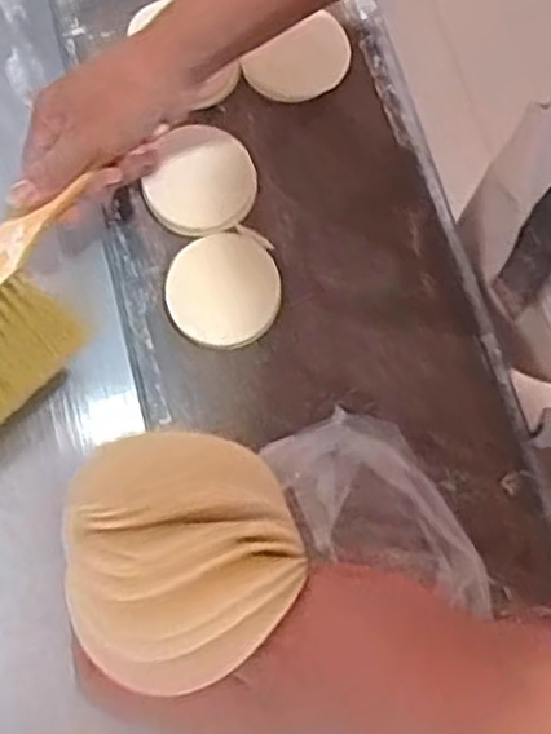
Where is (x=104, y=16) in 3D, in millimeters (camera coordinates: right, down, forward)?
(-149, -306, 685)

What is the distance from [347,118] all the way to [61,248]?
0.261 m

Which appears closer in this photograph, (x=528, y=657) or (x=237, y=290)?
(x=528, y=657)

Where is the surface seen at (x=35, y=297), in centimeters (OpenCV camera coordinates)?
(-16.3, -5.0, 56.2)

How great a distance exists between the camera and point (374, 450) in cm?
58.6

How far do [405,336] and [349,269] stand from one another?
6.7 cm

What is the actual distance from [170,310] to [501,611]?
1.051ft

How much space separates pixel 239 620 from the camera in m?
0.289

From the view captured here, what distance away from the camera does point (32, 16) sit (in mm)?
693

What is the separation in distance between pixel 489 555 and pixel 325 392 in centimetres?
16.4

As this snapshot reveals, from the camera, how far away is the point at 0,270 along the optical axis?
1.832ft

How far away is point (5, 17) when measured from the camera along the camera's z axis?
699mm

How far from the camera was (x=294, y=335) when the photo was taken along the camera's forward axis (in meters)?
0.652

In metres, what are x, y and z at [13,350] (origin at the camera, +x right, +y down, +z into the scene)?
(-0.177, -0.014, 0.563)

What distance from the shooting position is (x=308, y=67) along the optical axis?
685 mm

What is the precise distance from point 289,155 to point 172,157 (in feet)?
0.315

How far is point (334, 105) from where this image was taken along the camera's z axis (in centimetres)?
68.6

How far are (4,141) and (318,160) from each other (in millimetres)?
267

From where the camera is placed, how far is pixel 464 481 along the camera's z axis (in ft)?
2.087

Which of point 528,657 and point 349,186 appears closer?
point 528,657
